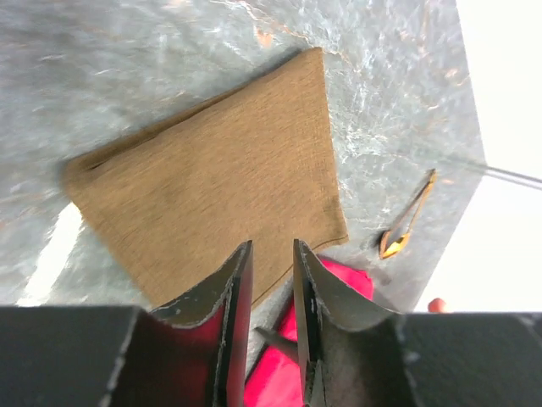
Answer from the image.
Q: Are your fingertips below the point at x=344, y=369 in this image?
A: No.
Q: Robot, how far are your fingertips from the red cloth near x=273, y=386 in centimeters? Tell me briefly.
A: 37.0 centimetres away.
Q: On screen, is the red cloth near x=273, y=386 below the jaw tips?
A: Yes.
